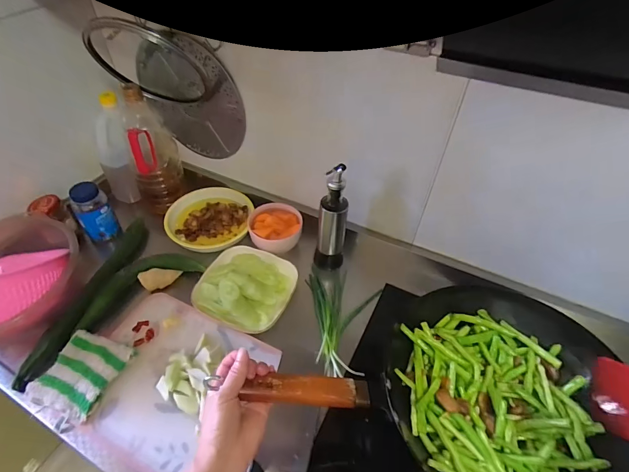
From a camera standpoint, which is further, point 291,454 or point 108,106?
point 108,106

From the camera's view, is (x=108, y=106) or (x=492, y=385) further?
(x=108, y=106)

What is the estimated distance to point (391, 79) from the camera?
2.013ft

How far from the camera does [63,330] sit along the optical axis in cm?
61.3

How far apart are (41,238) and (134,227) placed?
0.634 ft

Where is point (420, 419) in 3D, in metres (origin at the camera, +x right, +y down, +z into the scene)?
(0.135, 0.237, 0.469)

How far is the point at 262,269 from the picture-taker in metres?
0.690

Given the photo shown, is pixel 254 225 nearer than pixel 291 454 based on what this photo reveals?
No

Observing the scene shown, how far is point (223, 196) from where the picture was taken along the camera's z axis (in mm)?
866

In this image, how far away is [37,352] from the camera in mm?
580

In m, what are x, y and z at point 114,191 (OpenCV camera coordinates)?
(-0.488, -0.109, 0.837)

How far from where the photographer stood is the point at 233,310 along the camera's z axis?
648 mm

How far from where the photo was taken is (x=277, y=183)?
2.581 ft

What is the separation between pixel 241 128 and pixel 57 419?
0.604 meters

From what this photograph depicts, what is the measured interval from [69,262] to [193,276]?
22.4 centimetres

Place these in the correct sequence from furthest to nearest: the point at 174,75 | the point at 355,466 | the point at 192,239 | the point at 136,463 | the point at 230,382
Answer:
the point at 192,239 > the point at 174,75 > the point at 355,466 > the point at 136,463 > the point at 230,382

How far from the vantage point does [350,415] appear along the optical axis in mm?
644

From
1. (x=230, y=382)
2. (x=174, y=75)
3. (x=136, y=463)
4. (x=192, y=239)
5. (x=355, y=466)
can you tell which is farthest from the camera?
(x=192, y=239)

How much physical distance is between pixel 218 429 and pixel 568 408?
439 mm

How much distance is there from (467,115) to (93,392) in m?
0.714

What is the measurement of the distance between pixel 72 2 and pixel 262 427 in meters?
0.823

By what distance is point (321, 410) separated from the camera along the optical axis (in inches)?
22.14

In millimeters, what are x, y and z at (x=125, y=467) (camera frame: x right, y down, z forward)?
(-271, 330, 493)
